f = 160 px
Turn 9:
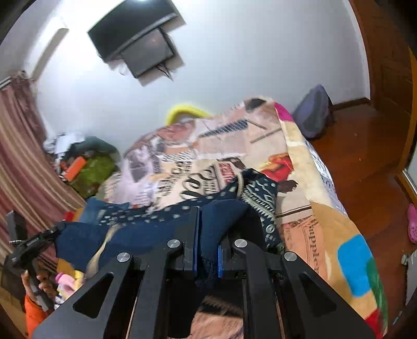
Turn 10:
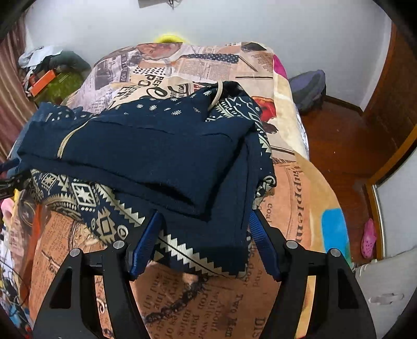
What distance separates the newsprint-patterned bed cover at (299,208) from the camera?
155mm.
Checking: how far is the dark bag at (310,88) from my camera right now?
890mm.
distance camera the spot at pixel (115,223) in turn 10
118mm.
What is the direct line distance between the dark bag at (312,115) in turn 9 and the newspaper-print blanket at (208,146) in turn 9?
973mm.
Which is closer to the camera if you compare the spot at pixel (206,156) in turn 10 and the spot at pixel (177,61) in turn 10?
The spot at pixel (206,156) in turn 10.
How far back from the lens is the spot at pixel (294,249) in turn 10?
66mm.
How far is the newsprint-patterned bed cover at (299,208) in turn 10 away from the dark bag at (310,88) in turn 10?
1218mm.
